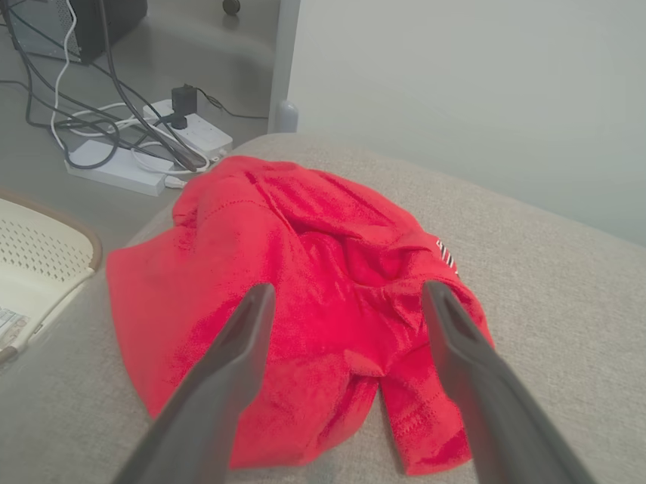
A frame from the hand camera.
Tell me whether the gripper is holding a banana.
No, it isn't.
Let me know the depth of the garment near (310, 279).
20.0 cm
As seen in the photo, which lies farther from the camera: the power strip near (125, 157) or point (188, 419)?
The power strip near (125, 157)
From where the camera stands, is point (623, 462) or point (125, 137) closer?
Point (623, 462)
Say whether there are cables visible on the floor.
Yes, there are several cables tangled on the floor.
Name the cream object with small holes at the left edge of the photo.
It looks like part of a plastic basket.
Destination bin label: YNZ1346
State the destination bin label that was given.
The destination bin label is YNZ1346.
